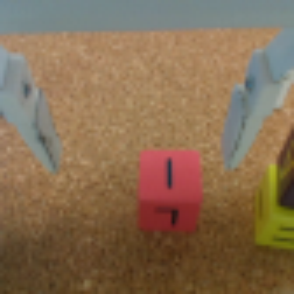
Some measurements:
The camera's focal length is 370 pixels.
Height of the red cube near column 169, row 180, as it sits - 1.4 inches
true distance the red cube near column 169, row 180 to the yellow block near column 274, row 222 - 2.3 inches
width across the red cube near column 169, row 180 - 1.3 inches
